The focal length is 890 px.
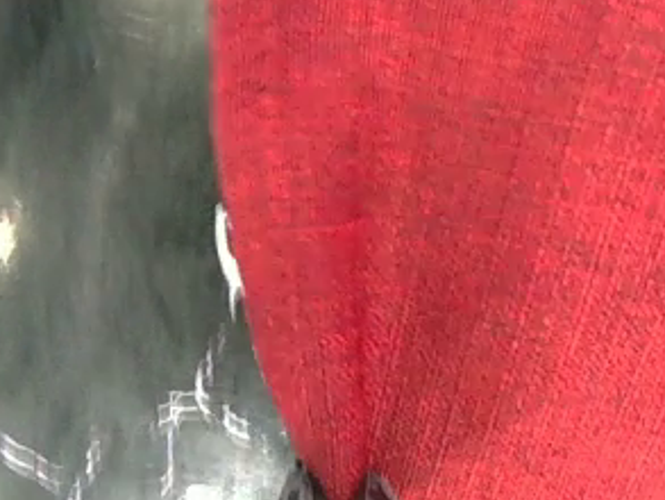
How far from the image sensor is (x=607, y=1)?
111mm

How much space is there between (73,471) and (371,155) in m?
0.077

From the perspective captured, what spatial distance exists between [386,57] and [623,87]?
1.17 inches

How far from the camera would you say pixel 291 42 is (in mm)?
117

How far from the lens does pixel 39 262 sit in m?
0.136

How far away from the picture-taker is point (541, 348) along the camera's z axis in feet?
0.415

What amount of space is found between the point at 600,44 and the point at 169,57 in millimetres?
56

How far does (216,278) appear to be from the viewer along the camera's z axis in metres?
0.136

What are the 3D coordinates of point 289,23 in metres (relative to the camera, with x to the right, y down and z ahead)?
(-0.005, -0.028, 0.116)

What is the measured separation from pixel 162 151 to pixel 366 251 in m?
0.032

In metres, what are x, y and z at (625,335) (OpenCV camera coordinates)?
(0.041, 0.012, 0.124)

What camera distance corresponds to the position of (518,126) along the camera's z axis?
0.117 m

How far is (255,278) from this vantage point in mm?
131

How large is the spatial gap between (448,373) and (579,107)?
4.1 centimetres

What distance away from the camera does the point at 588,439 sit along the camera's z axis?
130 mm

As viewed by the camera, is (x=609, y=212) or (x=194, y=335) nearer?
(x=609, y=212)

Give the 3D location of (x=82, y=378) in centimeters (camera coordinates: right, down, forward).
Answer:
(-4.0, 2.1, 14.3)

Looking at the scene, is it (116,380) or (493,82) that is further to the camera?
(116,380)

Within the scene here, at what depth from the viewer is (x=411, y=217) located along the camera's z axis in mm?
122
